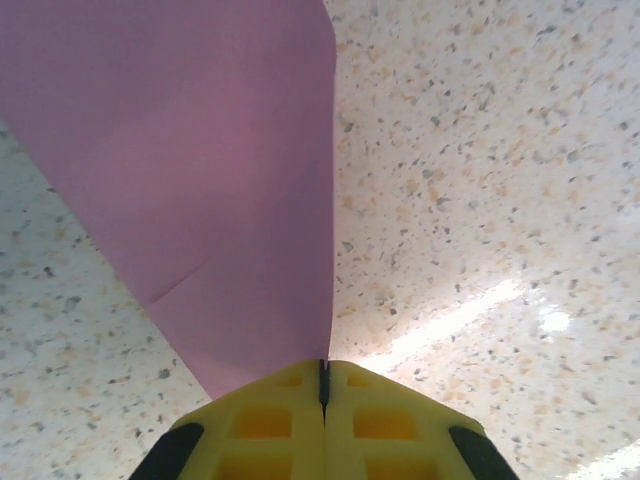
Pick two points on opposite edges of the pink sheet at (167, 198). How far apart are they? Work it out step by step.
True span ≈ 8.2 cm
Opposite edges: (63, 198), (331, 198)
Apparent span = 331 - 63 = 268 px
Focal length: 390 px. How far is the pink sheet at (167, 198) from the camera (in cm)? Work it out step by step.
Distance from the camera = focal length × true span / apparent span = 390 × 8.2 / 268 = 11.9 cm
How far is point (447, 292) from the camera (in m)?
0.124
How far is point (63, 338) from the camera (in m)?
0.124
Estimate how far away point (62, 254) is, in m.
0.121
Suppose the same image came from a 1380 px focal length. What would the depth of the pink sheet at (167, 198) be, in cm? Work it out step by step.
Distance from the camera = focal length × true span / apparent span = 1380 × 8.2 / 268 = 42.2 cm
